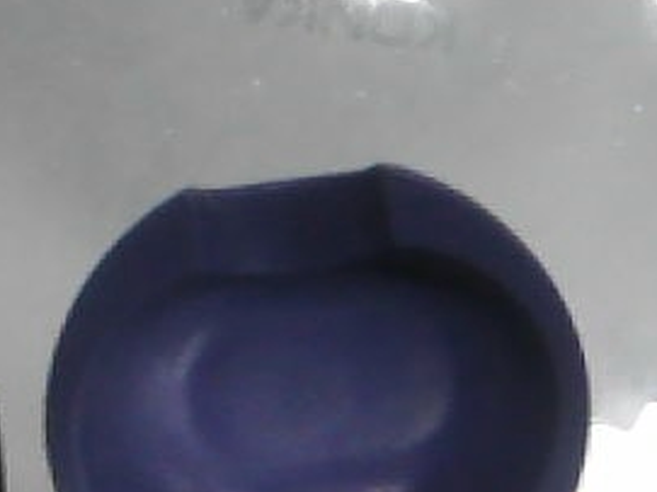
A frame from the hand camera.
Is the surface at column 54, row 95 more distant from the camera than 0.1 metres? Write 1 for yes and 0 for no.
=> 1
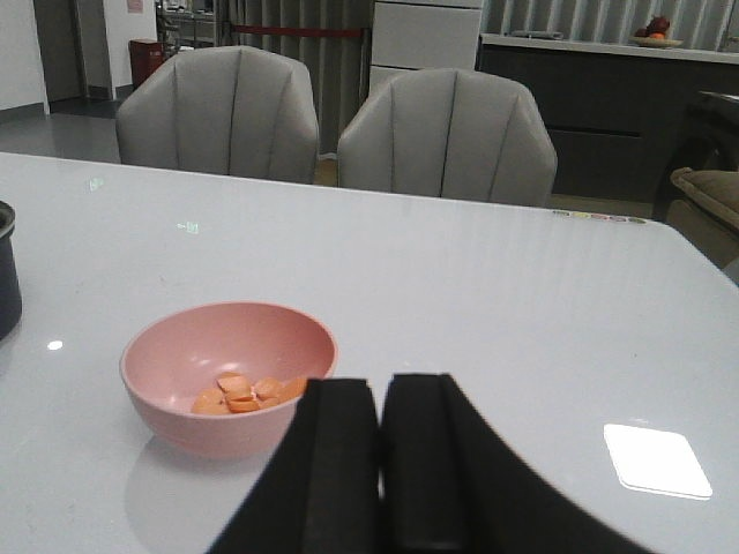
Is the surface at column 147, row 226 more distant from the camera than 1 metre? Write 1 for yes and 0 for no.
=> 0
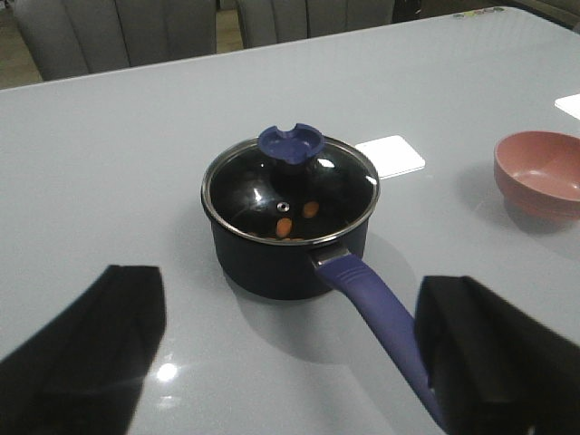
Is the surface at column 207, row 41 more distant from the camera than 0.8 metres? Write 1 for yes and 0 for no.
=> 1
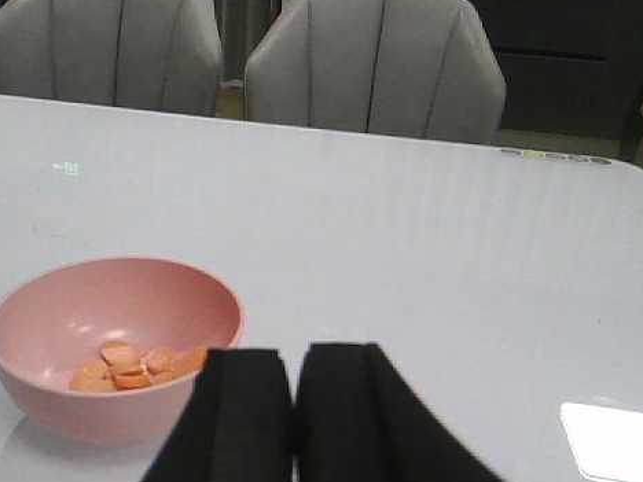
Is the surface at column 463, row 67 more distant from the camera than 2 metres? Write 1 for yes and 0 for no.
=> 0
